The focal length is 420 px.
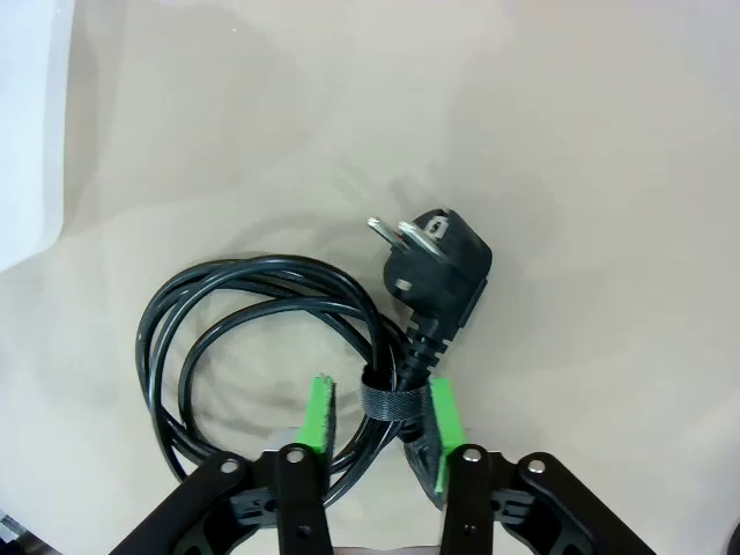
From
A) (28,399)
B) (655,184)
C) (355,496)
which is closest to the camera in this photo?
(655,184)

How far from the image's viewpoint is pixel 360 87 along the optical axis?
15.3 cm

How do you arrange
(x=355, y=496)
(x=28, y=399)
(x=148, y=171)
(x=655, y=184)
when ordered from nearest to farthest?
(x=655, y=184)
(x=148, y=171)
(x=355, y=496)
(x=28, y=399)

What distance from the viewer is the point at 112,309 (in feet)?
0.665

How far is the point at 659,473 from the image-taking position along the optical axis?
17.7 cm

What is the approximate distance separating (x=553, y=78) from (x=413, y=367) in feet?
0.413

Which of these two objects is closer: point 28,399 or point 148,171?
point 148,171

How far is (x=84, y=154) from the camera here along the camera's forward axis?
7.10 inches

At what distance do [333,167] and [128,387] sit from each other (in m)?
0.177

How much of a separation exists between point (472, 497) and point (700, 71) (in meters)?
0.191

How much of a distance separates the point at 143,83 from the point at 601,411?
27.1 centimetres

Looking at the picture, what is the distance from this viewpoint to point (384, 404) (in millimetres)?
154

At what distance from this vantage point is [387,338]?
16.5 cm

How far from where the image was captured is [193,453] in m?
0.195

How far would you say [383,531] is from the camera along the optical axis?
0.214 meters

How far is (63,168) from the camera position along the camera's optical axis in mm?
181

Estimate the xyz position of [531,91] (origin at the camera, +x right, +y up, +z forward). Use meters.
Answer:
(0.062, 0.076, 0.142)

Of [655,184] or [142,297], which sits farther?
[142,297]

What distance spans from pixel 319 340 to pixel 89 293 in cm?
14.2

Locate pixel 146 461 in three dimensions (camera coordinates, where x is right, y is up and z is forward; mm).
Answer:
(-149, -116, 233)

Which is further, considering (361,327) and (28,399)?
(28,399)

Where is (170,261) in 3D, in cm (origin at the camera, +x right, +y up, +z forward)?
(-9.8, 1.2, 18.8)

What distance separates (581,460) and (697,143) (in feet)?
0.530
